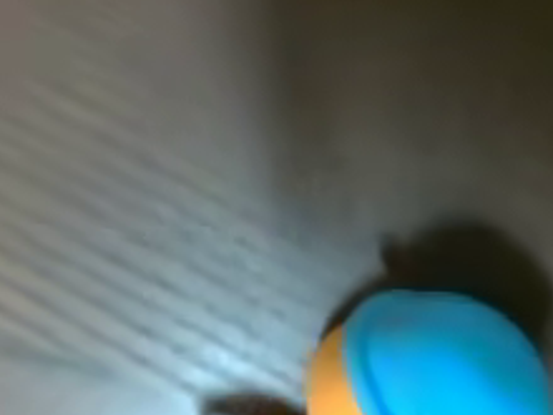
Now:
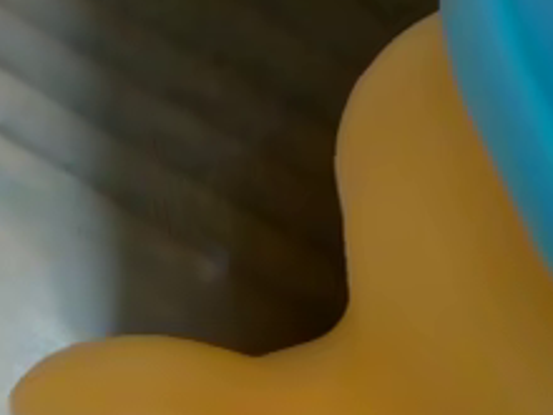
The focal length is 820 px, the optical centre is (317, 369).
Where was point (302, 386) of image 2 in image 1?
out of view
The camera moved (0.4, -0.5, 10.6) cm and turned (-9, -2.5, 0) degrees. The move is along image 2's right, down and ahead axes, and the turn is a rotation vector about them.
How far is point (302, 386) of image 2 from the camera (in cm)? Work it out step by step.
Match in image 1: out of view, so can't triangulate
Depth by eye ≈ 8.5 cm
